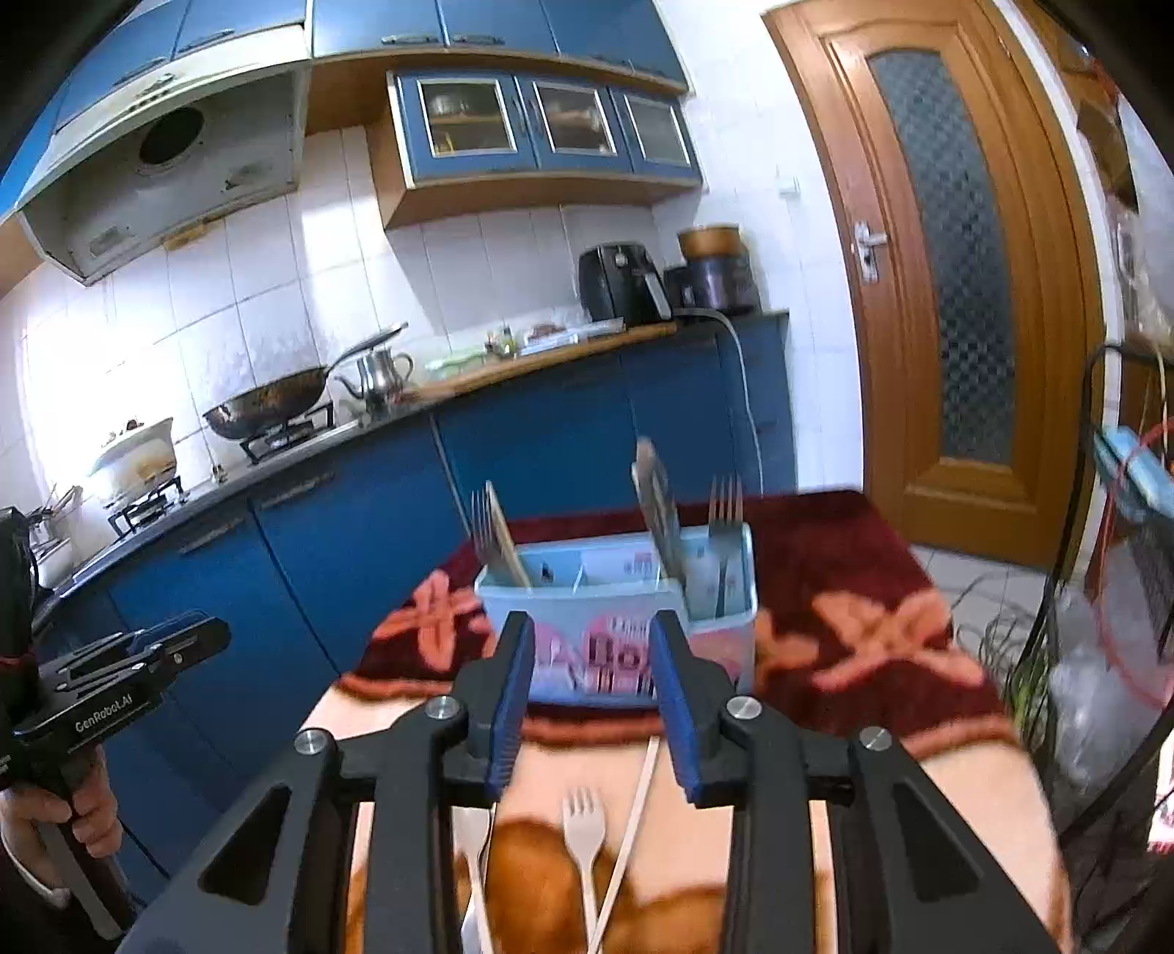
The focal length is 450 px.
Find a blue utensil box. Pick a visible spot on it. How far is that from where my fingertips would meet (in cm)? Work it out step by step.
Where the fingertips would meet: at (592, 633), depth ≈ 12.9 cm
Blue utensil box: at (596, 591), depth ≈ 27.5 cm
Forward = object depth - fingertip depth = 27.5 - 12.9 = 14.6 cm
Right of the fingertips ≈ 0.4 cm
Down from the fingertips ≈ 1.4 cm
Total distance = sqrt(forward^2 + right^2 + down^2) = sqrt(14.6^2 + 0.4^2 + 1.4^2) = 14.7 cm
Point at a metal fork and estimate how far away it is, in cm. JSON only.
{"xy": [727, 538], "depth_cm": 30.6}
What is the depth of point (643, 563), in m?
0.330
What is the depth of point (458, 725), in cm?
7.5
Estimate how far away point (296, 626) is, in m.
0.703
